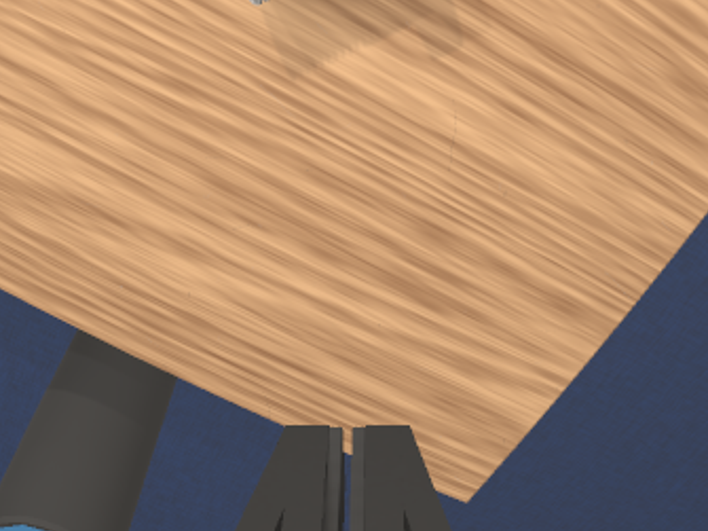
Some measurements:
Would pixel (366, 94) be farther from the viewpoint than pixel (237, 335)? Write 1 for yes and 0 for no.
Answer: 0
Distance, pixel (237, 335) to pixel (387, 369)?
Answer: 7.5 cm
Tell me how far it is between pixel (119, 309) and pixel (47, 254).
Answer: 4.4 cm
